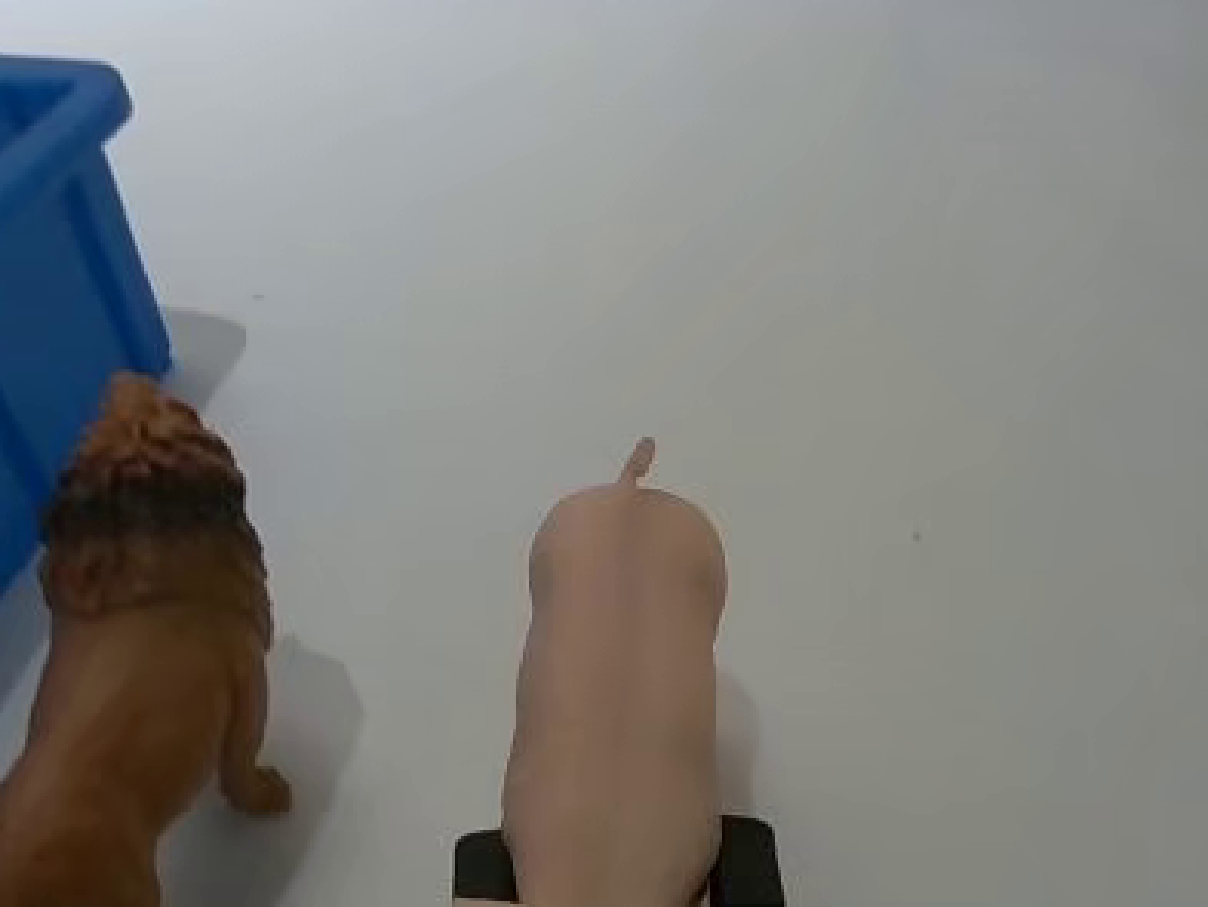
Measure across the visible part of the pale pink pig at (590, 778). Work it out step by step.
Actual size ≈ 2.9 cm
Endpoints: (507, 764), (719, 800)
Size in pixels = √((719 − 507)² + (800 − 764)²) = 215 px
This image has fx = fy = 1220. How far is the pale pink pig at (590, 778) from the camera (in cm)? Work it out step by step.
Distance = focal length × actual size ÷ size in pixels = 1220 × 2.9 ÷ 215 = 16.5 cm
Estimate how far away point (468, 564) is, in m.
0.254
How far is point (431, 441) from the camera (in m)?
0.282
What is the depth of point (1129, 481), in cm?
25.7
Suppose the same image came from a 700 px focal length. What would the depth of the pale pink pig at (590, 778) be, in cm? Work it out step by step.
Distance = focal length × actual size ÷ size in pixels = 700 × 2.9 ÷ 215 = 9.4 cm
